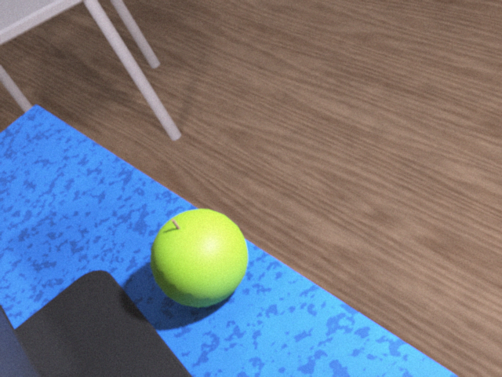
Prompt: what is distance of point 418,60 to the camera
A rough figure will do. Answer in a sentence.
Response: Seen from the camera, point 418,60 lies at a depth of 1.9m.

Prompt: Find the distance between point 112,111 and point 92,89. A rough figure will do. Answer in a sentence.
Response: The real-world distance between point 112,111 and point 92,89 is approximately 0.2m.

Prompt: how far behind point 161,213, depth-wise, is point 250,53? A rough figure will do. Answer in a sentence.
Response: Measured from the camera, point 250,53 sits behind point 161,213 by 1.4m.

Prompt: Of point 312,313 and point 92,89, which one is farther from the camera? Answer in a sentence.
Response: Out of point 92,89 and point 312,313, the one further from the camera is point 92,89.

Prompt: Could you estimate how far point 112,111 is from the camera? A rough figure will do. Answer in a sentence.
Response: The depth of point 112,111 is 2.3m.

Prompt: Where along the depth axis is point 143,71, counting from the camera? A rough figure will do. Answer in a sentence.
Response: Along the camera's viewing axis, point 143,71 is 2.4m out.

Prompt: Roughly how far is point 161,213 from point 143,71 in the actual scene? A rough figure will do. Answer in a sentence.
Response: Taking depth into account, point 161,213 and point 143,71 are 1.6m apart.

Prompt: Find the real distance, not the image one, between point 250,53 and point 418,60. A rough figure will do. Answer in a sentence.
Response: The distance separating point 250,53 and point 418,60 is roughly 0.5m.

